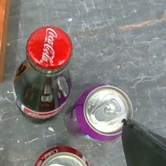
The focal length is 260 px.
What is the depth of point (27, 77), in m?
0.203
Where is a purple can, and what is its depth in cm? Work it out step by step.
Pixel: (103, 112)
Edges: (87, 135), (117, 88)
Apparent size = sqrt((117 - 87)**2 + (135 - 88)**2) = 56 px
Physical size ~ 6.1 cm
Depth = focal length * physical size / apparent size = 260 * 6.1 / 56 = 28.3 cm
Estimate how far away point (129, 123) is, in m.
0.138
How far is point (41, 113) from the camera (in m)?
0.246
